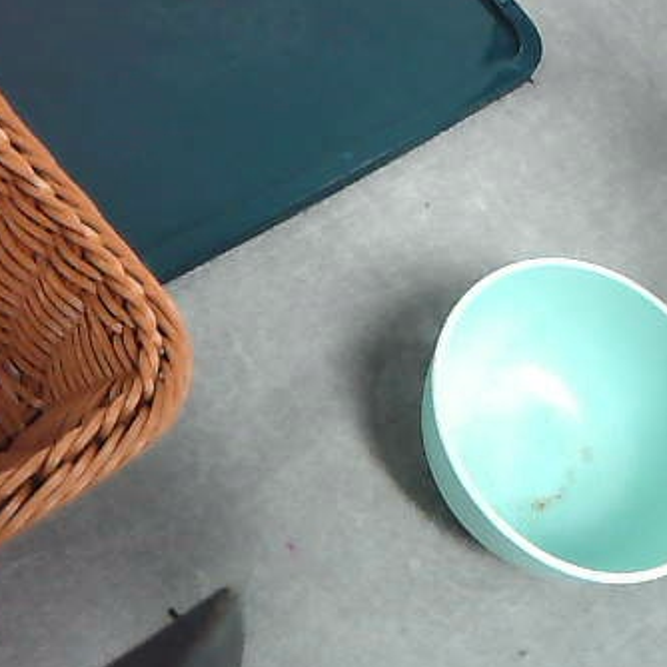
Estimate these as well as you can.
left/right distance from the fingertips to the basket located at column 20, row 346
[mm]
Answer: left: 140 millimetres
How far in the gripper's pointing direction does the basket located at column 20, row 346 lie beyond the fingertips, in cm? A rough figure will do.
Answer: roughly 17 centimetres
